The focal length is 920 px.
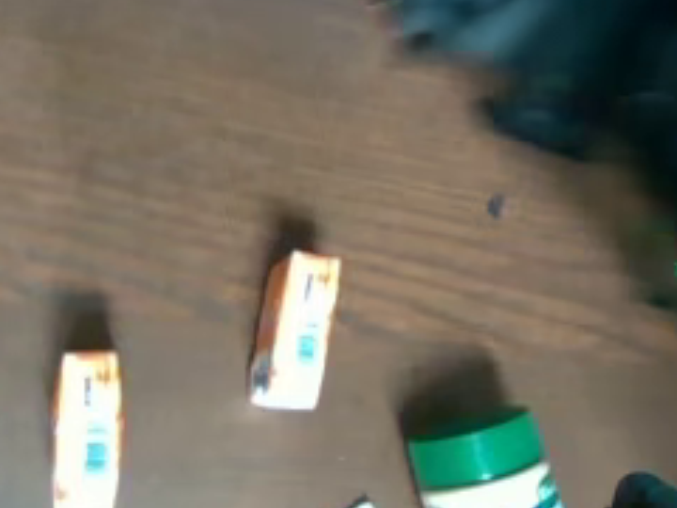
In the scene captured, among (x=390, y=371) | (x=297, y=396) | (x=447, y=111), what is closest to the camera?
(x=297, y=396)

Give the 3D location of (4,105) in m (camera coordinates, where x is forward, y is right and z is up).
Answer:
(0.467, -0.178, 0.079)

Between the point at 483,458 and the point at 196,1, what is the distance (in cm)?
29.1

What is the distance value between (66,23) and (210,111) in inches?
3.66

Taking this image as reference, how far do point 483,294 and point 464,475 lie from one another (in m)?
0.121

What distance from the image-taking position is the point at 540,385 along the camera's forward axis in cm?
55.2

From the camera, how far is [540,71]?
318 mm

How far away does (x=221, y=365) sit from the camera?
48.7 centimetres

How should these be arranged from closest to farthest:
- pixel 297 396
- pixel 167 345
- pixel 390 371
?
pixel 297 396 < pixel 167 345 < pixel 390 371

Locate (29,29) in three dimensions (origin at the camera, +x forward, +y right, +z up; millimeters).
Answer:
(478, -169, 122)

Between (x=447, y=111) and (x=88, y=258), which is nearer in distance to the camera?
(x=88, y=258)

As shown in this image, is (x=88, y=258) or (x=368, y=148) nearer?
(x=88, y=258)

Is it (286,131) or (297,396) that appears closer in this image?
(297,396)

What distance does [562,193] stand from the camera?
1.902 ft

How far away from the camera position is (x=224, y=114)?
51.0 cm

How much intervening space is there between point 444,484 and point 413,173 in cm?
17.8

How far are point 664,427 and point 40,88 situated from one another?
0.412 m

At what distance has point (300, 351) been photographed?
44.9 cm

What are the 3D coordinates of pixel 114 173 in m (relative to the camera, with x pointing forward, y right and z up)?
(0.483, -0.121, 0.043)

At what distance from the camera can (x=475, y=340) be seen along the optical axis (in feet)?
1.780

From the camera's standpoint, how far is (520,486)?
464mm

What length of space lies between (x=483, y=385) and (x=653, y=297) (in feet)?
0.427

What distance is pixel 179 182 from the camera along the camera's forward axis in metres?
0.495
